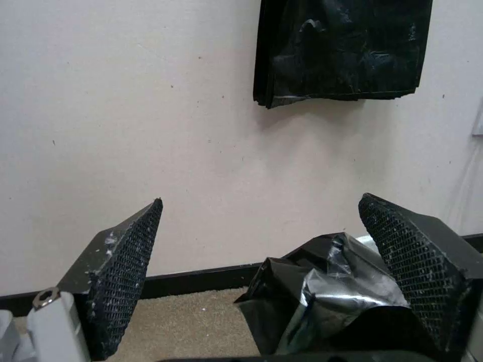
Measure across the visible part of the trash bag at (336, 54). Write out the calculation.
Actual span ≈ 31.0 cm
Opposite edges: (256, 54), (424, 54)
Span in pixels = 424 - 256 = 168 px
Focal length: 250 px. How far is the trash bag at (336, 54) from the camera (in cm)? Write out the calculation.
Depth = focal length × actual span / span in pixels = 250 × 31.0 / 168 = 46.1 cm
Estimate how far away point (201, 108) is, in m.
0.54
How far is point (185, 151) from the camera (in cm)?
57.0
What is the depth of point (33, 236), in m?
0.59
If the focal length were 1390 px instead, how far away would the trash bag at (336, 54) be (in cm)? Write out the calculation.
Depth = focal length × actual span / span in pixels = 1390 × 31.0 / 168 = 256.5 cm
